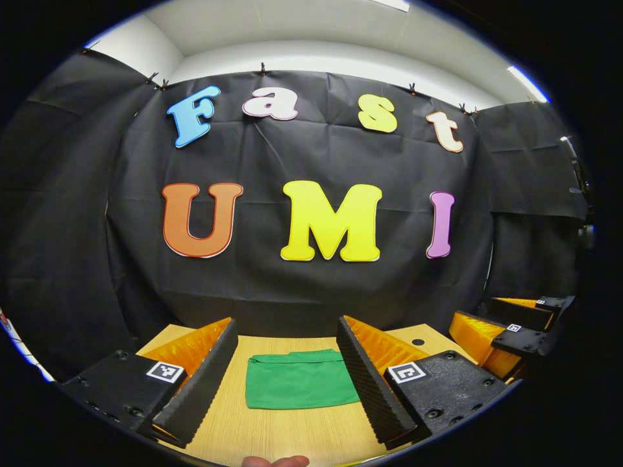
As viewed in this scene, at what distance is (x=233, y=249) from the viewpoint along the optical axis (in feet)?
2.110

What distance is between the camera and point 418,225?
71.5 cm

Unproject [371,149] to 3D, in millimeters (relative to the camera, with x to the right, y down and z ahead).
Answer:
(236, -364, 715)

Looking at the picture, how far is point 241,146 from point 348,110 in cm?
46.6

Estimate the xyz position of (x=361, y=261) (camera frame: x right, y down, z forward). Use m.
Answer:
(0.173, 0.106, 0.687)

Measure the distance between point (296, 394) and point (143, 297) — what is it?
671 mm

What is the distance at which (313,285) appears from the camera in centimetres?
66.3

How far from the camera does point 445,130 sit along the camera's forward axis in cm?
75.1

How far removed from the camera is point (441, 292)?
0.737 metres

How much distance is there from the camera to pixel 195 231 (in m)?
0.633

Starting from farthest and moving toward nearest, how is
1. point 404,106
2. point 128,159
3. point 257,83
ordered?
point 404,106, point 257,83, point 128,159

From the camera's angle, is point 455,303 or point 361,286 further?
point 455,303

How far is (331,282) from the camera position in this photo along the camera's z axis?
670 millimetres

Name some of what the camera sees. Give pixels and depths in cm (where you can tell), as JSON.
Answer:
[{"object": "green shirt", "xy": [300, 379], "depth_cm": 41.6}, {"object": "wooden counter", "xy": [281, 434]}]

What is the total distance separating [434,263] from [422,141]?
23.50 inches

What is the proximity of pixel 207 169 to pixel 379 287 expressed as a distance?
0.779m

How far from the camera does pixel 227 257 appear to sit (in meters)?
0.638

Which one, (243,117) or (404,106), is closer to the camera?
(243,117)
